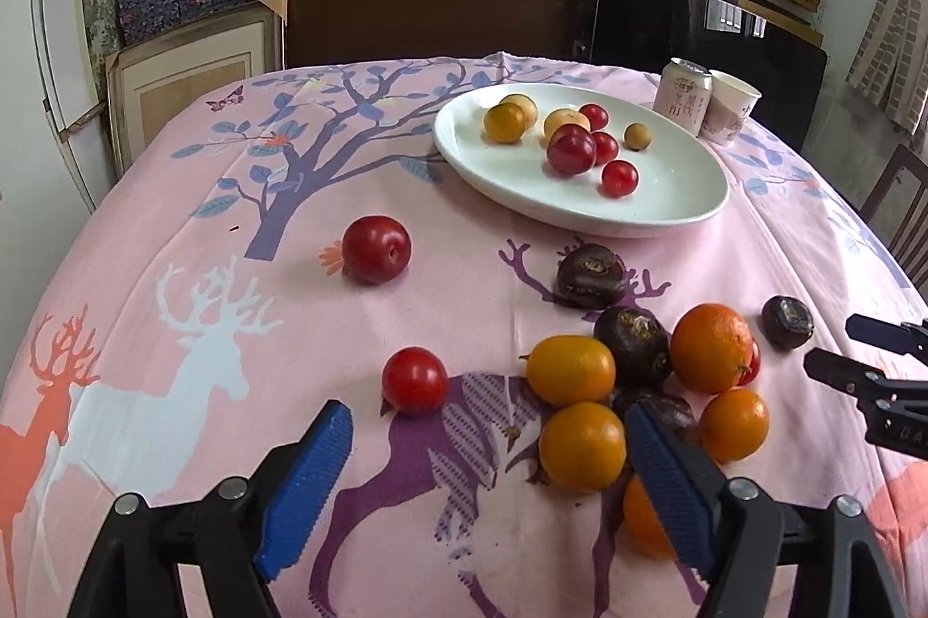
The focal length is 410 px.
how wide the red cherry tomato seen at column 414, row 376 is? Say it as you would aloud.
Three centimetres.

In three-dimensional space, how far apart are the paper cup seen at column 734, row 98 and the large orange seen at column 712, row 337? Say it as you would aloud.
Thirty-eight centimetres.

